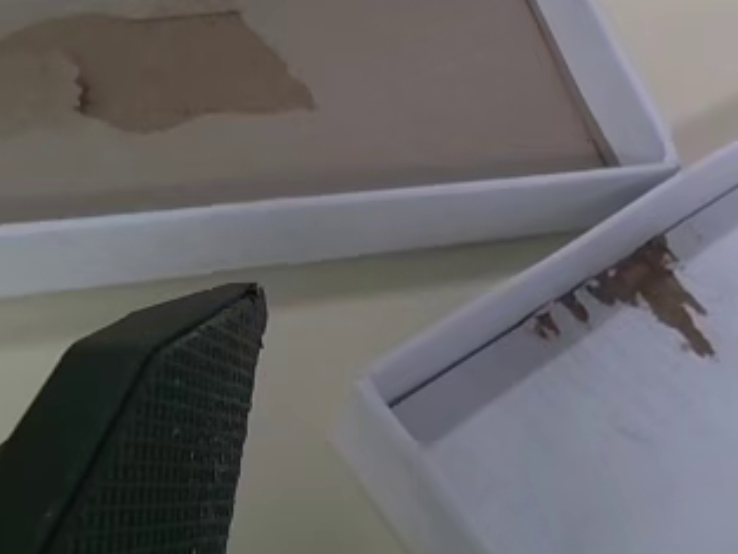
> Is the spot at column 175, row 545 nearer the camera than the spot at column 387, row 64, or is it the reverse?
The spot at column 175, row 545
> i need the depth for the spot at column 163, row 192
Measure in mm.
194 mm
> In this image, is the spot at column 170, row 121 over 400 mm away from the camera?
No
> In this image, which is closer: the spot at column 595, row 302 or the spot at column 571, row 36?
The spot at column 595, row 302
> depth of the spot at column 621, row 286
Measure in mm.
209 mm
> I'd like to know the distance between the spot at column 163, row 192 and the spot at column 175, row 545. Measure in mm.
124 mm
